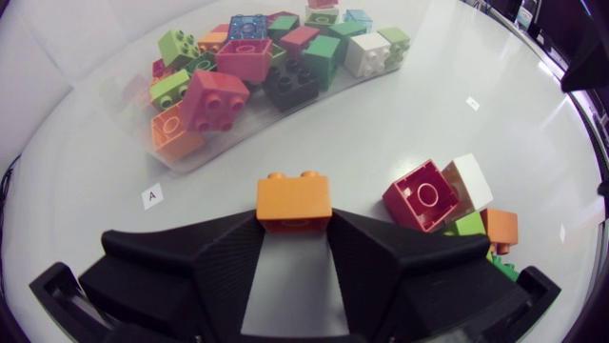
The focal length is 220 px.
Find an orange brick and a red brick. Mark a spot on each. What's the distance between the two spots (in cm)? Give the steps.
Orange brick: at (296, 198), depth ~ 9.3 cm
Red brick: at (424, 194), depth ~ 10.1 cm
Difference across the image ~ 7.0 cm
Depth difference = 10.1 - 9.3 = 0.8 cm
Distance = sqrt(difference across the image**2 + depth difference**2) = sqrt(7.0**2 + 0.8**2) = 7.0 cm
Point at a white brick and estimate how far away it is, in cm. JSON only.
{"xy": [468, 181], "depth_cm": 8.8}
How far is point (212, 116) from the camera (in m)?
0.11
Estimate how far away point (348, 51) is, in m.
0.13
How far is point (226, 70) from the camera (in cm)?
9.2
